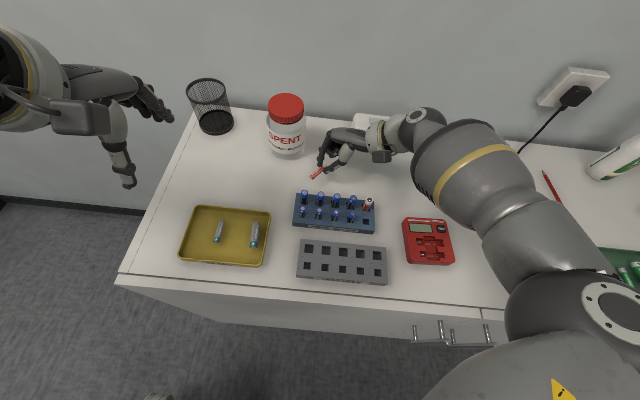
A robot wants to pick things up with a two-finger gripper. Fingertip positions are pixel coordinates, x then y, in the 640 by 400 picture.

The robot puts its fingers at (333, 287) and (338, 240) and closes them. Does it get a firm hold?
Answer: Yes

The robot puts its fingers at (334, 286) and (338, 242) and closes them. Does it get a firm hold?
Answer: Yes

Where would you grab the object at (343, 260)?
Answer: [[340, 288], [342, 241]]

